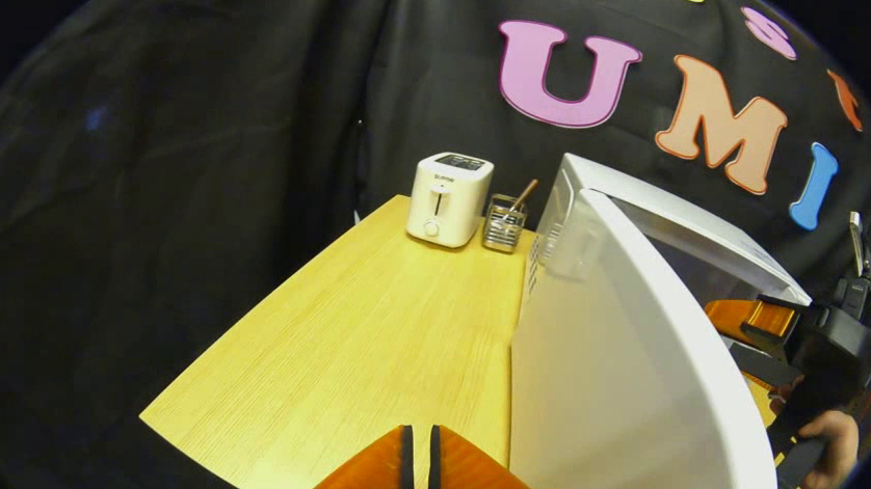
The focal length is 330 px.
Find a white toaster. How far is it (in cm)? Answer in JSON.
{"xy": [448, 197], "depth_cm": 56.0}
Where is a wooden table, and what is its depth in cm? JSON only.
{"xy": [371, 346], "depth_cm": 38.3}
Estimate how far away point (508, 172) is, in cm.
75.2
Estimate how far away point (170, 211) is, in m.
0.359
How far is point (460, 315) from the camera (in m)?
0.464
